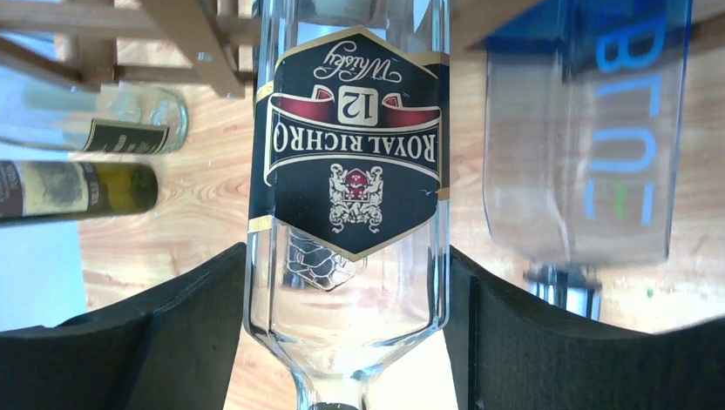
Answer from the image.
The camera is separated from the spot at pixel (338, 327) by 10.4 cm.
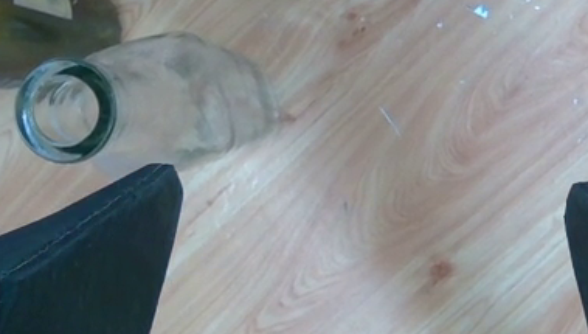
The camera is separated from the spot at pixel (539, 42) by 42.2 cm.
